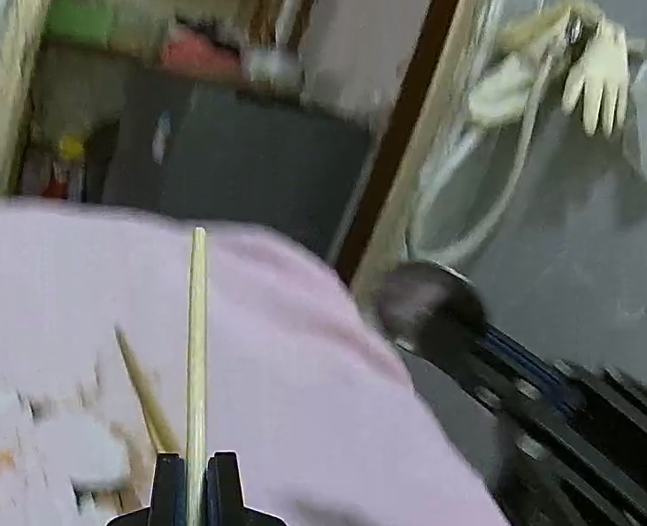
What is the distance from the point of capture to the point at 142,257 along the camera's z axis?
0.420 m

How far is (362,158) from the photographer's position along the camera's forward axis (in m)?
1.387

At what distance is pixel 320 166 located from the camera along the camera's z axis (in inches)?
52.18

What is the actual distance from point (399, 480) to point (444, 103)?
0.798 m

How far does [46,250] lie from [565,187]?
803 mm

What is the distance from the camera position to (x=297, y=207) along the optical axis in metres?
1.336

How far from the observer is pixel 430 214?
1025 millimetres

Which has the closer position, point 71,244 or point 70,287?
point 70,287

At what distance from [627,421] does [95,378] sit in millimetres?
257

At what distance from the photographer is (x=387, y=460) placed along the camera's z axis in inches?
12.21

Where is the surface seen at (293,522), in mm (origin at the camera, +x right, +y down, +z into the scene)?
(-10, 122, 238)

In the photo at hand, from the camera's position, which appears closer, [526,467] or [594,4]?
[526,467]

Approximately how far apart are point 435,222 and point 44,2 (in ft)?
2.525

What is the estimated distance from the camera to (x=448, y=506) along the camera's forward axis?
0.289m

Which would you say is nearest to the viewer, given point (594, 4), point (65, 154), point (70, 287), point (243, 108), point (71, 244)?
point (70, 287)

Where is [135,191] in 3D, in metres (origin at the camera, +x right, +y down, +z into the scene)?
(-0.463, -0.186, 1.303)

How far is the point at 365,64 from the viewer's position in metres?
1.488

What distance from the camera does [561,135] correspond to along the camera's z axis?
0.876 metres

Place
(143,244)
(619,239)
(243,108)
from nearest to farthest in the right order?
(143,244) → (619,239) → (243,108)

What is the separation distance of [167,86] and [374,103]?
0.540m

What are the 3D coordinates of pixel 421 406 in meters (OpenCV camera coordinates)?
(0.075, 0.103, 0.389)

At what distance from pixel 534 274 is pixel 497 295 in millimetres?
87

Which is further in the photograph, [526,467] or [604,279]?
[604,279]
